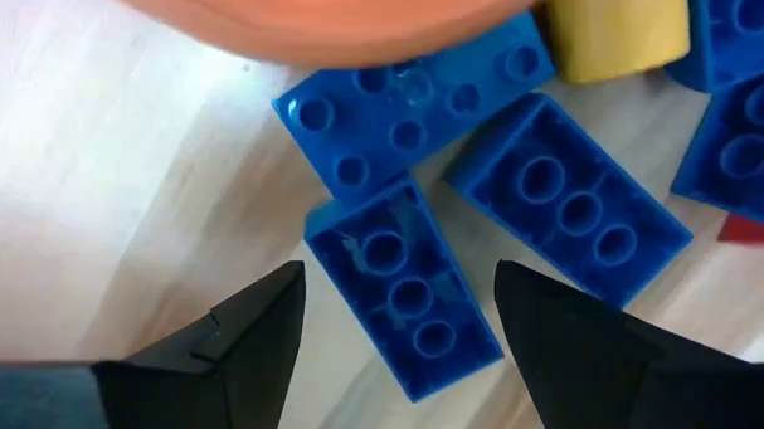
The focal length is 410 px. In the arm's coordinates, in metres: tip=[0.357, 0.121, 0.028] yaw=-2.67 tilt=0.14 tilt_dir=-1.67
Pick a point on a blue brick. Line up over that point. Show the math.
Blue brick: at (407, 292)
Spot straight below the gripper: (402, 279)
Offset right in the picture ≈ 0.001 m
Offset up in the picture ≈ -0.004 m
Picture right, in the arm's axes = (cos(yaw), sin(yaw)) = (cos(-2.67), sin(-2.67)) = (-0.891, -0.454)
Picture up, in the arm's axes = (-sin(yaw), cos(yaw)) = (0.454, -0.891)
Move = offset right × picture right + offset up × picture up = 0.001 × (-0.891, -0.454) + (-0.004) × (0.454, -0.891) = (-0.003, 0.003) m
Goal = tip + move = (0.357, 0.121) + (-0.003, 0.003) = (0.354, 0.124) m
Length of the move = √((-0.003)² + 0.003²) = 0.004 m
Already lined up (within 0.02 m)? 0.004 < 0.02, so yes
